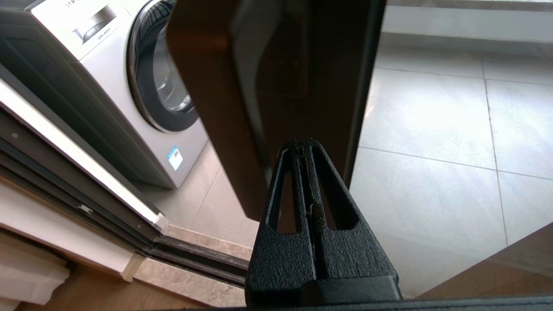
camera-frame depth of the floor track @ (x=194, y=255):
1083 mm
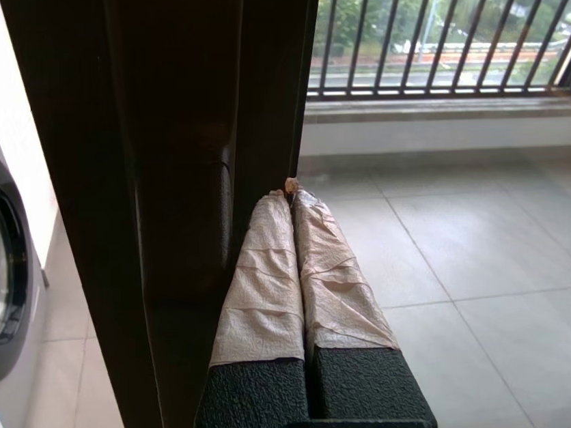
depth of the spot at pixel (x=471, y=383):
1309 mm
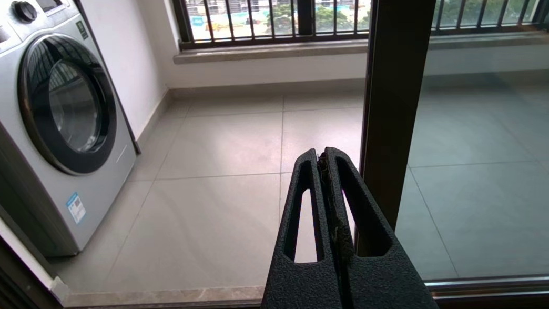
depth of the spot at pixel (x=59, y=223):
1165 mm
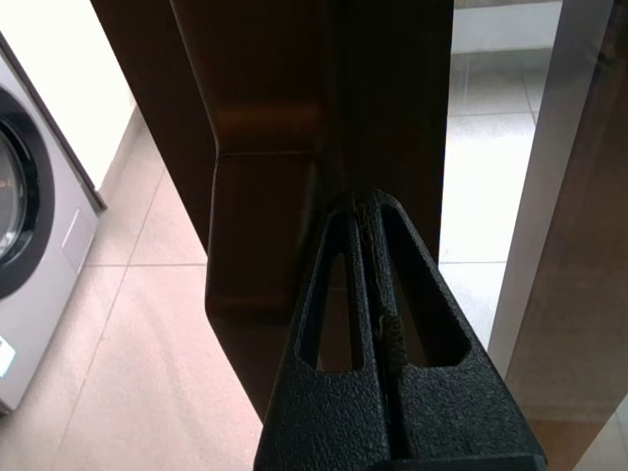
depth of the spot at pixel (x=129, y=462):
1157 mm
